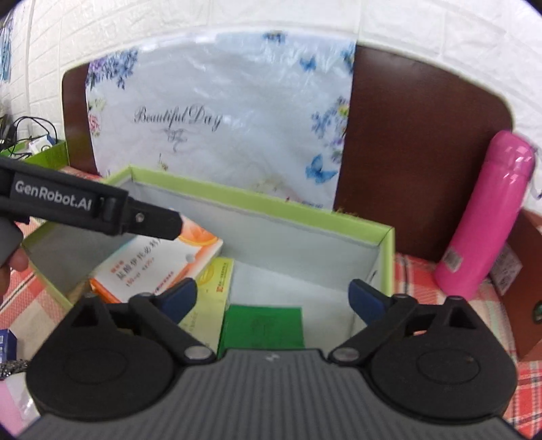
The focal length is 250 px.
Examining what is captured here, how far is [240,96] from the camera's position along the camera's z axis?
0.283 metres

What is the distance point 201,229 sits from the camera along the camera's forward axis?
0.237m

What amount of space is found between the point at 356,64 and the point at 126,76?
1.149 ft

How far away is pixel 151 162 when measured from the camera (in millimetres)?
384

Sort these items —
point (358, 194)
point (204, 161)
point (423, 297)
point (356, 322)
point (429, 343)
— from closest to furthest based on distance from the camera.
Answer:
point (429, 343) < point (356, 322) < point (423, 297) < point (358, 194) < point (204, 161)

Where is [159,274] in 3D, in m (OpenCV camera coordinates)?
(-0.091, 0.045, 0.187)

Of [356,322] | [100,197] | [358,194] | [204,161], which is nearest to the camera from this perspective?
[100,197]

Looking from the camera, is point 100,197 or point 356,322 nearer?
point 100,197

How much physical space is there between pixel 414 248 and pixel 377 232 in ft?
0.509

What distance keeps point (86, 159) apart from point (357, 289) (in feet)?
1.967

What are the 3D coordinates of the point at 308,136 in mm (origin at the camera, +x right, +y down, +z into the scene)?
(43, -96, 282)

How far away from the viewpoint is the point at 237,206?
8.88 inches

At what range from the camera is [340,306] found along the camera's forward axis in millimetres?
225

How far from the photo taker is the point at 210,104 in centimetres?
30.0

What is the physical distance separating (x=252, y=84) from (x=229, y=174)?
12.7 cm

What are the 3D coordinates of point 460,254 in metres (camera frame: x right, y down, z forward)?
(0.207, 0.038, 0.218)

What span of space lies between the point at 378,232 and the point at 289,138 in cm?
16.0

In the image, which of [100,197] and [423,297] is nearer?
[100,197]

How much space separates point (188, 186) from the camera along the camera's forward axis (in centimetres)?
23.5

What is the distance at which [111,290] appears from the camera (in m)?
0.159

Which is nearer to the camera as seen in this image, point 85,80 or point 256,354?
point 256,354

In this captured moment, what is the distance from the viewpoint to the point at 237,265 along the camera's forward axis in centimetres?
25.9

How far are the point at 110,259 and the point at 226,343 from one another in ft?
0.382
